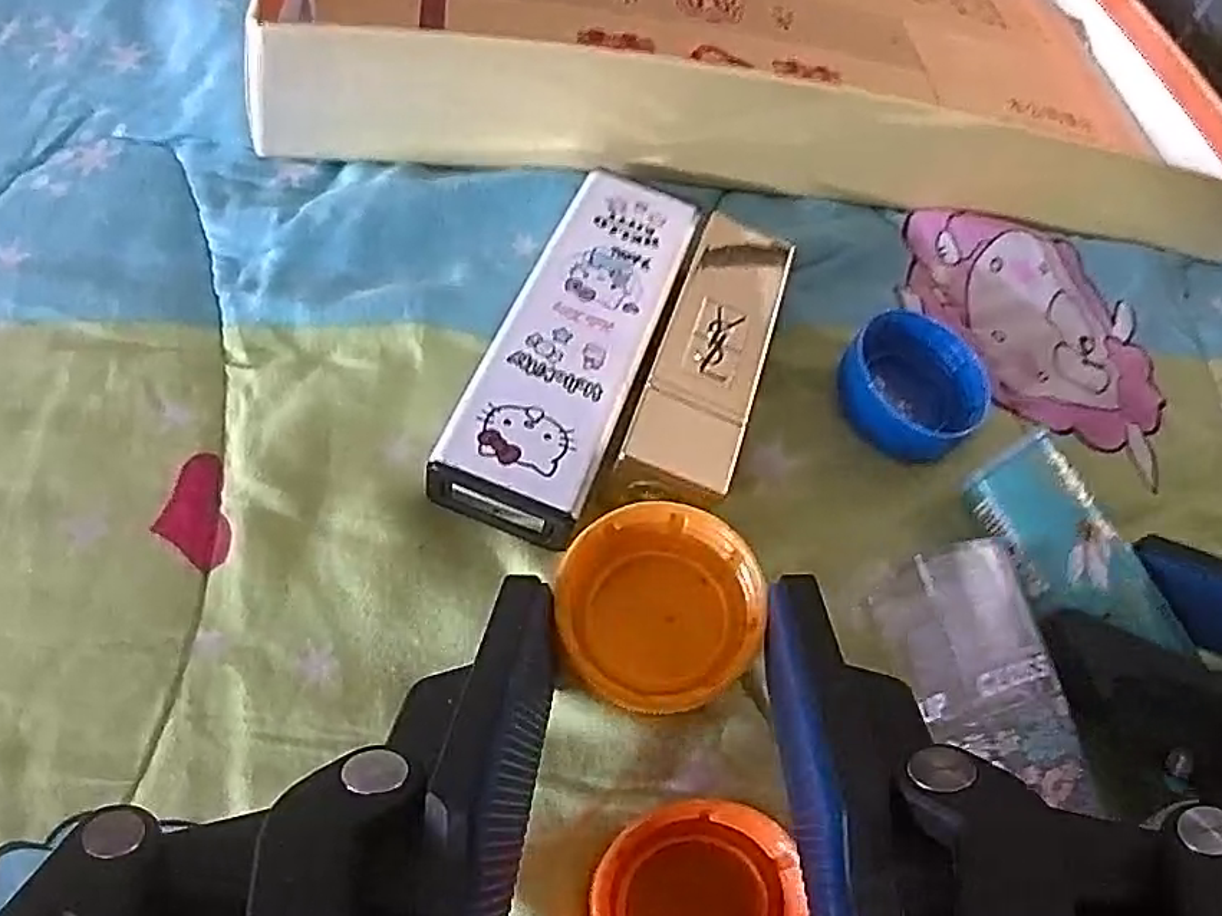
**Question:** In this image, is the blue cap at pixel (x=911, y=381) narrower than 6.9 centimetres?
A: No
B: Yes
**Answer:** B: Yes

**Question:** Could you estimate how far the orange cap at pixel (x=662, y=610) is from the camera?
A: 7.0 centimetres
B: 4.1 centimetres
C: 20.7 centimetres
D: 12.1 centimetres
**Answer:** D: 12.1 centimetres

**Question:** I'm trying to tell which is farther from the camera, the blue cap at pixel (x=911, y=381) or the gold box at pixel (x=705, y=358).
A: the blue cap
B: the gold box
**Answer:** A: the blue cap

**Question:** Please identify which of the colourful quilt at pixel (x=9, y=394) and the shallow orange-rimmed cardboard box at pixel (x=453, y=105) is nearest the camera.
A: the colourful quilt
B: the shallow orange-rimmed cardboard box
**Answer:** A: the colourful quilt

**Question:** How far does the Hello Kitty box at pixel (x=562, y=351) lie from the point of view of this shot?
A: 15.0 centimetres
B: 70.7 centimetres
C: 42.2 centimetres
D: 25.2 centimetres
**Answer:** A: 15.0 centimetres

